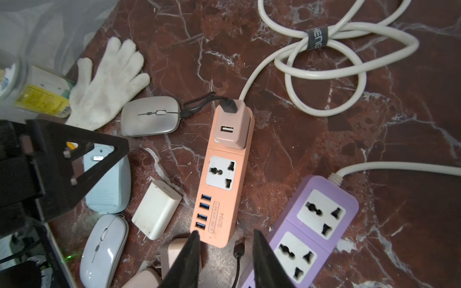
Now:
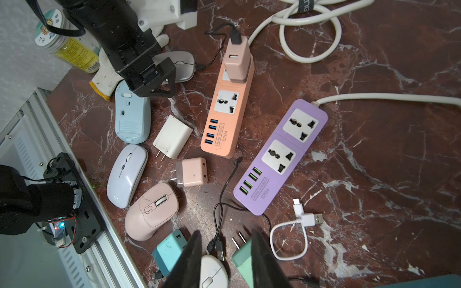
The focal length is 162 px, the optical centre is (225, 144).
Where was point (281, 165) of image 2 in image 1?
[297, 270]
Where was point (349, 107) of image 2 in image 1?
[382, 179]
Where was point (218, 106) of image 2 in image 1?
[211, 177]
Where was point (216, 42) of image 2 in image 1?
[206, 84]
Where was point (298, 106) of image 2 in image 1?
[316, 186]
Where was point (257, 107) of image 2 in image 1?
[261, 171]
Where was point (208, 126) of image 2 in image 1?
[199, 204]
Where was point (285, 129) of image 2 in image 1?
[300, 217]
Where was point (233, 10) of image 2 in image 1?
[225, 44]
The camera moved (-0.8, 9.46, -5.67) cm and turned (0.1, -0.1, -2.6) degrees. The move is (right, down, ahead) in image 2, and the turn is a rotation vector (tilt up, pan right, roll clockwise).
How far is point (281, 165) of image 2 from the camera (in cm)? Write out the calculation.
Same point in image 1: (297, 270)
Lens distortion: small, but non-square pixels can throw off triangulation
Estimated depth ≈ 21.9 cm
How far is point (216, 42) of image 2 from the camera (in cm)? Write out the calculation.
Same point in image 1: (206, 84)
Lens distortion: small, but non-square pixels can throw off triangulation
Estimated depth ≈ 31.1 cm
